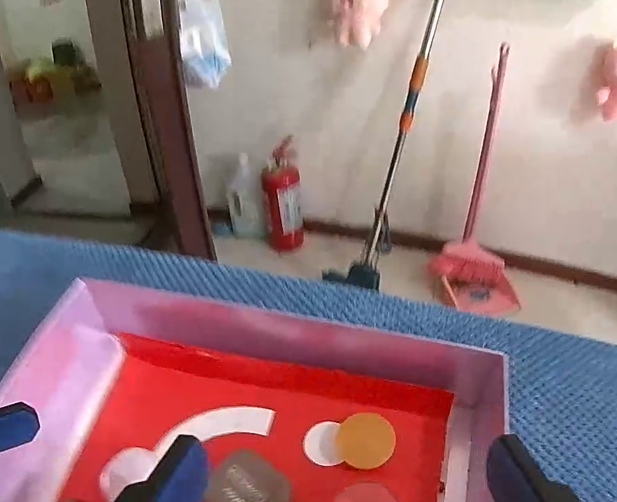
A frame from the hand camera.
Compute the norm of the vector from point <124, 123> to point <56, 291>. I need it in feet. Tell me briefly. From point <124, 123> to point <56, 291> it is 4.3 feet.
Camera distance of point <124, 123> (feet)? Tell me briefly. Point <124, 123> lies at roughly 4.9 feet from the camera.
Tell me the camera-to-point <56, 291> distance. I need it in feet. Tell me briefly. Relative to the camera, point <56, 291> sits at a depth of 1.3 feet.
